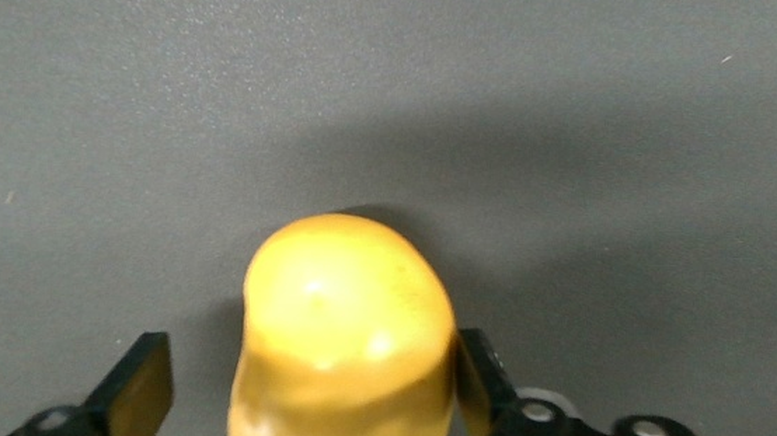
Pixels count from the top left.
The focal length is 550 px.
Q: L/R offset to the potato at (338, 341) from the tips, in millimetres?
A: 8 millimeters right
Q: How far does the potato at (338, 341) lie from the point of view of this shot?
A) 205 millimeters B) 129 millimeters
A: B
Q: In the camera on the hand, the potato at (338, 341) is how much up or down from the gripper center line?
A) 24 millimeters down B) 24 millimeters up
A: B
